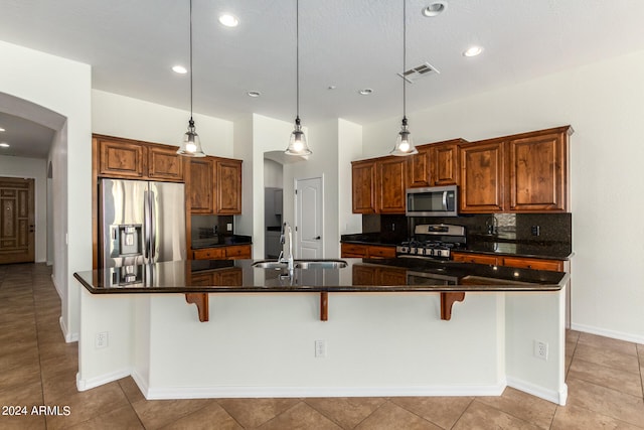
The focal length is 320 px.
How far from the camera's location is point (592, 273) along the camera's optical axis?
3.51m

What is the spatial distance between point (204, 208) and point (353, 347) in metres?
3.28

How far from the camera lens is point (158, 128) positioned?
15.1ft

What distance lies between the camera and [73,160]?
3.30 m

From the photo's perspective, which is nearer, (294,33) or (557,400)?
(557,400)

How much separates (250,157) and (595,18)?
420cm

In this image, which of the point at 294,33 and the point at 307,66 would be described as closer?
the point at 294,33

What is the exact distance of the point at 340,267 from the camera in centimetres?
262

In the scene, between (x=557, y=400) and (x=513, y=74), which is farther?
(x=513, y=74)

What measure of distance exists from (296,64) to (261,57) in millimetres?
373

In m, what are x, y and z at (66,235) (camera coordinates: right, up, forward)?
(-2.65, -0.21, 3.35)

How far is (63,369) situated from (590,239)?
5268 mm

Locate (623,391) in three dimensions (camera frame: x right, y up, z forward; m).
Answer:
(2.20, -1.29, 2.35)

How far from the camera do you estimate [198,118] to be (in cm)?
502

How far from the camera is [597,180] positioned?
346 centimetres

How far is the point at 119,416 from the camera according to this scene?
2076 millimetres

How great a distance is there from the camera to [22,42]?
9.55ft

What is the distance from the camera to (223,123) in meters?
5.35

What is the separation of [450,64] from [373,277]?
8.53 feet

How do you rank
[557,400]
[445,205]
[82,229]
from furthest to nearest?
[445,205] > [82,229] > [557,400]

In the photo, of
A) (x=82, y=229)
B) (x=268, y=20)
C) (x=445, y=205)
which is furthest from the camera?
(x=445, y=205)

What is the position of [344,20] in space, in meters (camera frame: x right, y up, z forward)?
(0.19, 1.59, 2.63)

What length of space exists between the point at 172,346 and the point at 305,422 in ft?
3.43
